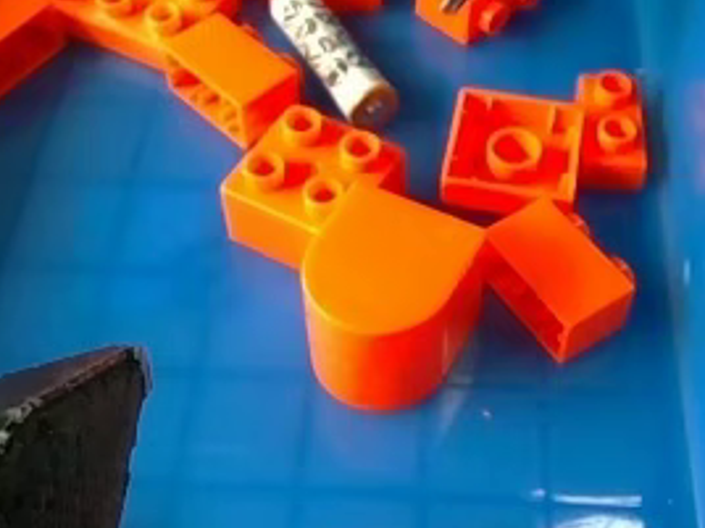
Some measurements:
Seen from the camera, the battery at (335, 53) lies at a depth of 10 inches.
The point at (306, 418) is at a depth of 8 inches.
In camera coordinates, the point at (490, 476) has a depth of 8 inches.
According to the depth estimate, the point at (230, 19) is 11 inches from the camera.
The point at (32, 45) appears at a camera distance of 11 inches.
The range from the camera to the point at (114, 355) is 4 inches.
